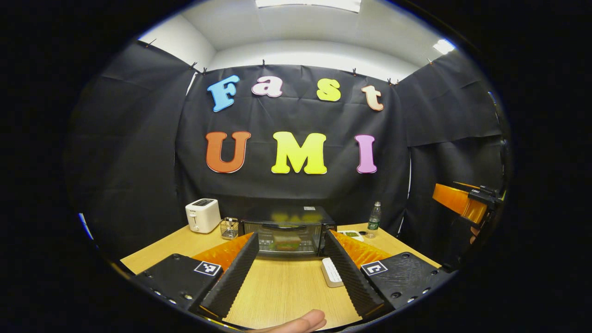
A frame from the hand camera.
How far off is the point at (336, 136) from whoever took this picture, in centimeters? Format: JSON
Answer: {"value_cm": 87.2}
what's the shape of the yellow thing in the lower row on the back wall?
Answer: it's shaped like a capital letter m.
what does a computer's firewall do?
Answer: it filters network traffic and blocks connections that aren't allowed.
Verify: the oven at (286, 233) has smaller depth from the camera than the point at (240, 138). Format: JSON
Answer: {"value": true}
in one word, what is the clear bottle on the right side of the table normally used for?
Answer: drinking
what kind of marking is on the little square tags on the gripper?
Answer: they have a blocky black and white pattern, like a printed code.
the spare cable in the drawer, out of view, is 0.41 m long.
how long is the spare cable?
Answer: 0.41 m
